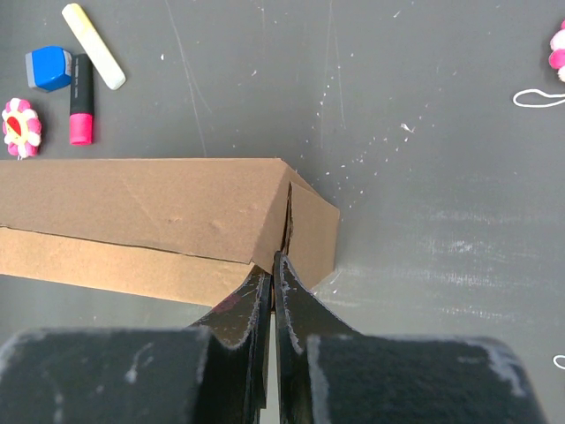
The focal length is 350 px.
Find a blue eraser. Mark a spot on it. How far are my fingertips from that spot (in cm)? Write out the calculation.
Where the fingertips would meet: pixel (273, 262), depth ≈ 14.9 cm
Blue eraser: pixel (48, 64), depth ≈ 40.0 cm
Ahead = object depth − fingertip depth = 40.0 − 14.9 = 25.1 cm
Right of the fingertips ≈ -27.0 cm
Down from the fingertips ≈ -19.7 cm
Total distance = √(ahead² + right² + down²) = √(25.1² + (-27.0)² + (-19.7)²) = 41.8 cm
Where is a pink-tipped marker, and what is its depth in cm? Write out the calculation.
Position in the image: (81, 121)
Edge pixels: (82, 54), (82, 145)
Size in pixels = 145 − 54 = 91 px
Physical size ≈ 10.8 cm
Depth = focal length × physical size ÷ size in pixels = 350 × 10.8 ÷ 91 = 41.5 cm
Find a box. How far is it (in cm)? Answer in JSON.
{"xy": [163, 229], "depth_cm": 15.8}
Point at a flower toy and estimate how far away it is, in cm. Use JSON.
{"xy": [20, 125], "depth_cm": 40.7}
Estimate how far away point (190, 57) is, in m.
0.373
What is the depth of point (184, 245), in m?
0.150
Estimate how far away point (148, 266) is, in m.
0.162
